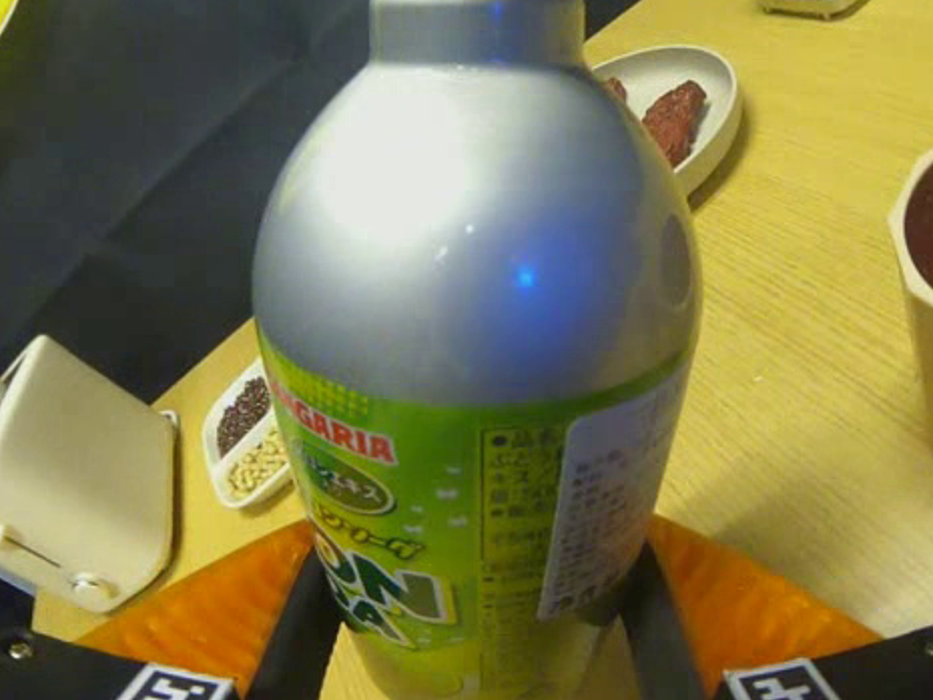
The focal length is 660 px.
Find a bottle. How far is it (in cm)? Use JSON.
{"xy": [474, 321], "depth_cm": 7.0}
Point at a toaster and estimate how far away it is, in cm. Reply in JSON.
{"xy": [63, 480], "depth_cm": 31.9}
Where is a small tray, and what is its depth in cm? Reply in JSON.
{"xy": [249, 442], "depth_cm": 40.2}
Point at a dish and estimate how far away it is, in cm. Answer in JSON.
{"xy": [719, 111], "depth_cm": 37.7}
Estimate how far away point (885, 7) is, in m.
0.382
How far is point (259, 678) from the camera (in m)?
0.075
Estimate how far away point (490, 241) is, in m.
0.070
